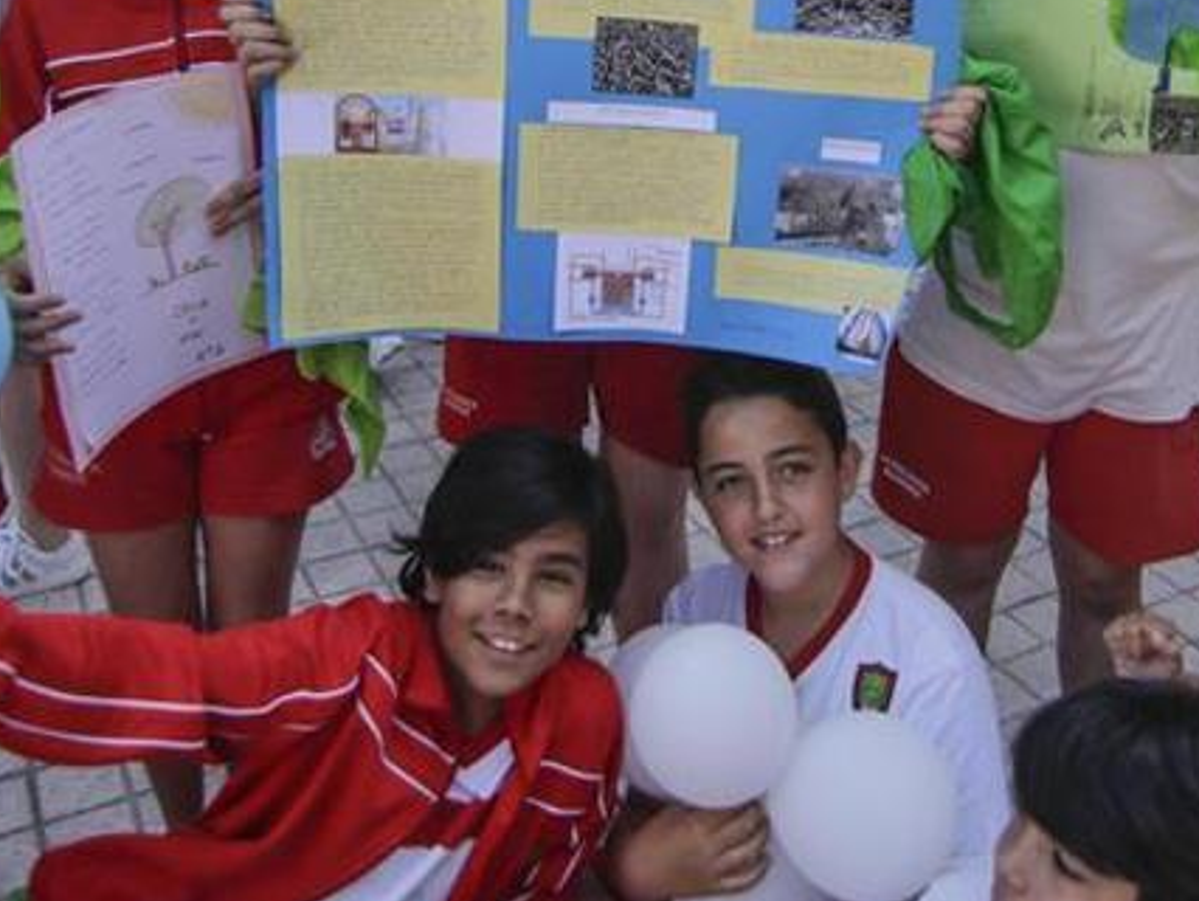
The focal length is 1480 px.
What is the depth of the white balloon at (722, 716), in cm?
188.9
